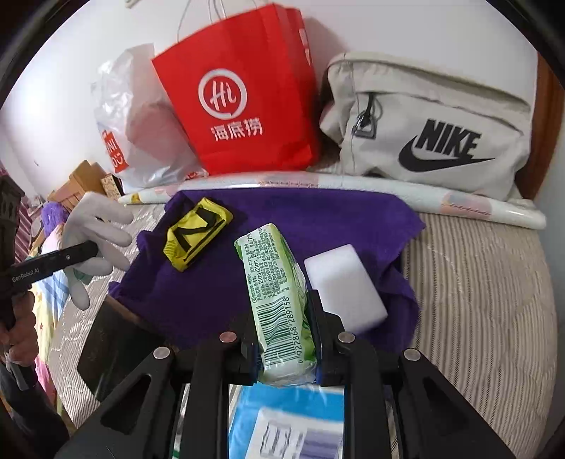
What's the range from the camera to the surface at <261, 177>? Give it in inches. Around 11.9 inches.
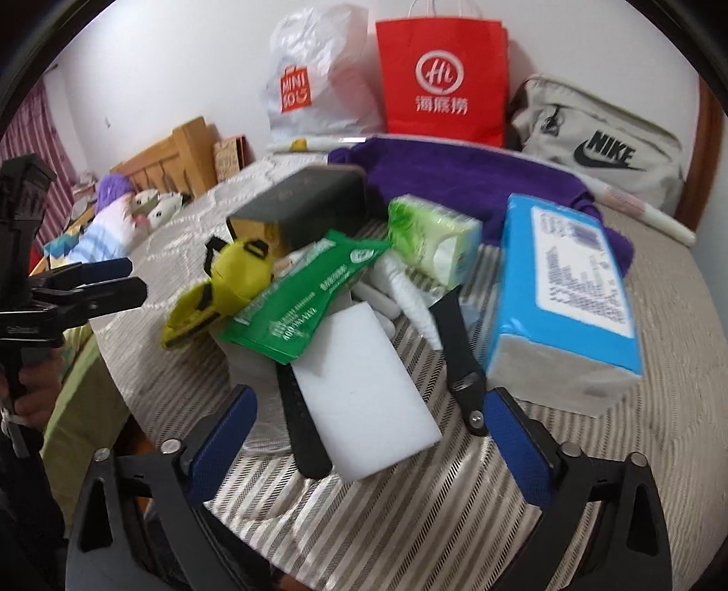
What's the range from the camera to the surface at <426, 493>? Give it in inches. Around 4.8 inches.
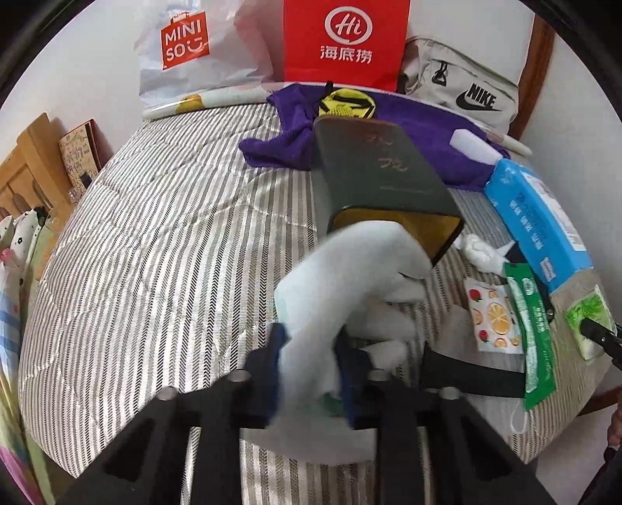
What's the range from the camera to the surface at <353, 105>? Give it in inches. Around 11.0 inches.
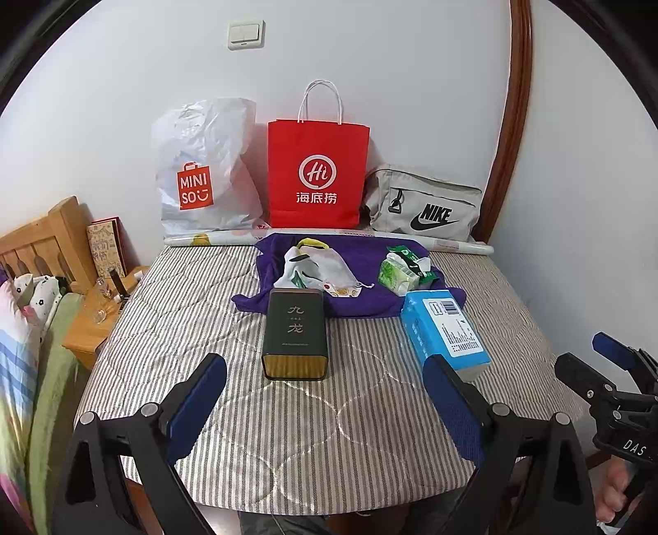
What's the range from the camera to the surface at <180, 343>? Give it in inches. Around 13.7 inches.
